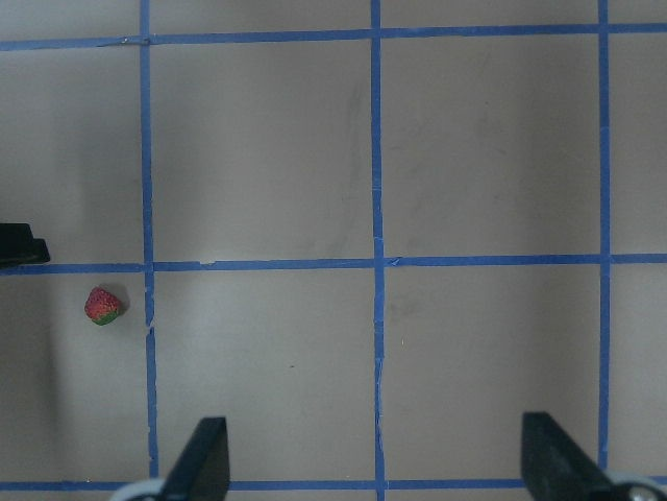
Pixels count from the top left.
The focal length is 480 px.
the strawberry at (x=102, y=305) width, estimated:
0.035 m
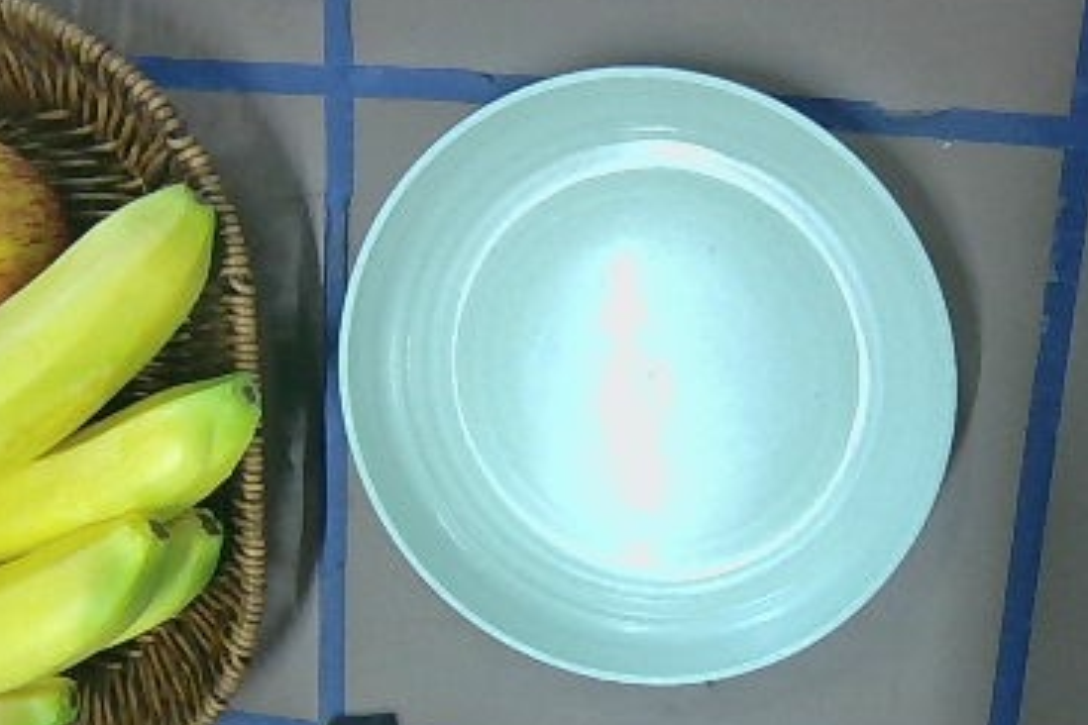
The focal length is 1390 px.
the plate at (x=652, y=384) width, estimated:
0.195 m
